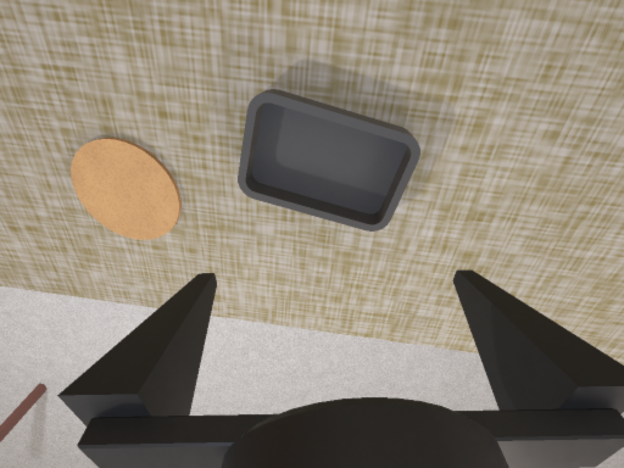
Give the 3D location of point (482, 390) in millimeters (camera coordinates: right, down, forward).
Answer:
(919, 847, 1641)

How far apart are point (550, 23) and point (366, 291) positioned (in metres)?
0.214

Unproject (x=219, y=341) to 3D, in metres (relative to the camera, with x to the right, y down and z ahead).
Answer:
(-0.498, 0.583, 1.642)

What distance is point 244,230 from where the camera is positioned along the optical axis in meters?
0.252

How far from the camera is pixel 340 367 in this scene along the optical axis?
1.656 metres

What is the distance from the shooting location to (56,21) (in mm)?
186

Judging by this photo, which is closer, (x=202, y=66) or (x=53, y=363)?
(x=202, y=66)

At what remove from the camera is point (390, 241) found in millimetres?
244

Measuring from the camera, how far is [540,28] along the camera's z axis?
0.166 meters

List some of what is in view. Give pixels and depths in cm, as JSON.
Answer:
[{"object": "coaster", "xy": [126, 188], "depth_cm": 23.7}, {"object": "tray", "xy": [324, 160], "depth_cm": 21.2}]

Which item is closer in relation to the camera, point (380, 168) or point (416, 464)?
point (416, 464)

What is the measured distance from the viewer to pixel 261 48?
18.3 centimetres

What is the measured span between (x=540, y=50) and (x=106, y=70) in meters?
0.264

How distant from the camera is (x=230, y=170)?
22.5 centimetres

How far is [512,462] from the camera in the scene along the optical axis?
0.069m

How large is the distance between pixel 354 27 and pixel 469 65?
2.79 inches

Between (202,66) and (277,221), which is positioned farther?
(277,221)

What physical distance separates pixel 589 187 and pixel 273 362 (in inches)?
67.30
